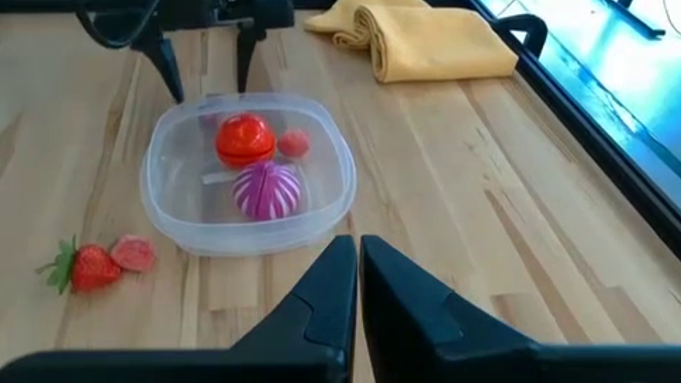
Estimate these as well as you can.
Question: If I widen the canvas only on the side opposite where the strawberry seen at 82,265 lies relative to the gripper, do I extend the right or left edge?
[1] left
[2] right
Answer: 2

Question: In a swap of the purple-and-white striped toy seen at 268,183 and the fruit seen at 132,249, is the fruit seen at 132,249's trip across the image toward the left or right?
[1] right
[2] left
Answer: 1

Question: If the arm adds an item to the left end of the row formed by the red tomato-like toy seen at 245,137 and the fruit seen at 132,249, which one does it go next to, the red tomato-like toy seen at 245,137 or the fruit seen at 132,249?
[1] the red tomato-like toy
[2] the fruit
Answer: 2

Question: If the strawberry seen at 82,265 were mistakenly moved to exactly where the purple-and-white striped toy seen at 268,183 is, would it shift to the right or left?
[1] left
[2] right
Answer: 2

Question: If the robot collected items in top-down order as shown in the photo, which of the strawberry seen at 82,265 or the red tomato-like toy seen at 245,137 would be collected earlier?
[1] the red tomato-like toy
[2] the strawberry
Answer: 1

